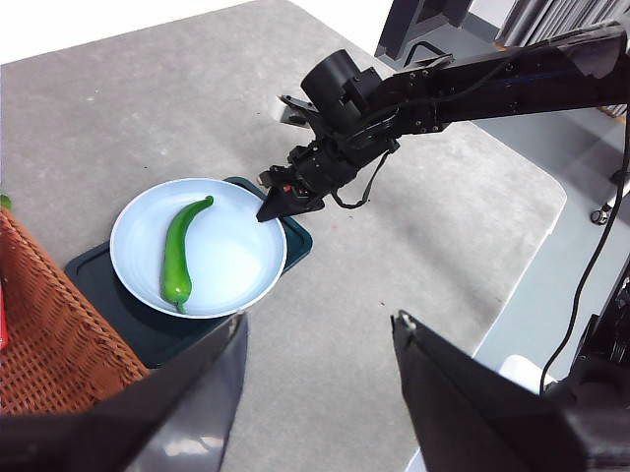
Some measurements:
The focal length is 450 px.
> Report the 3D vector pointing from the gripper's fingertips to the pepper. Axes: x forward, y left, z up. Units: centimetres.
(40.4, 16.9, 0.4)
